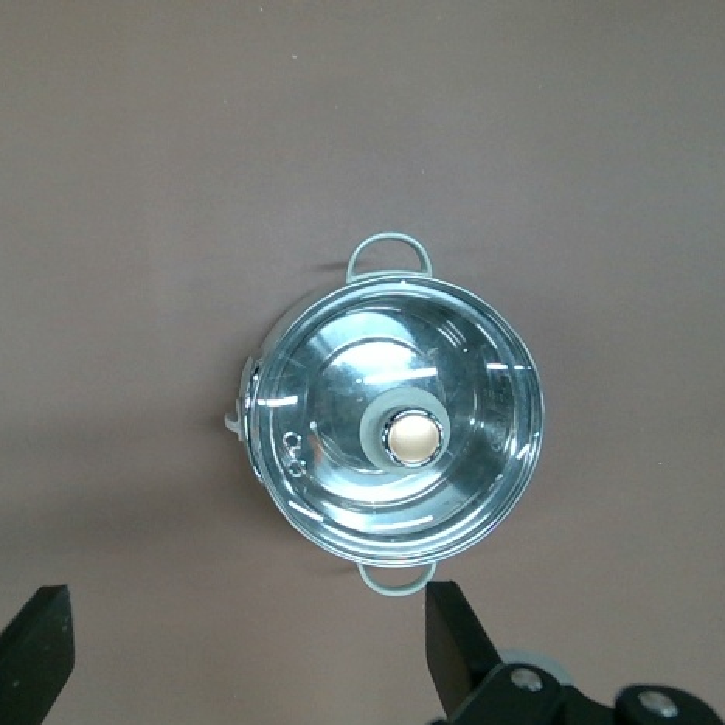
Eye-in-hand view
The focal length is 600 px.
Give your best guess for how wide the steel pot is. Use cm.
24.8 centimetres.
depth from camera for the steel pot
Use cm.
44.8 centimetres.
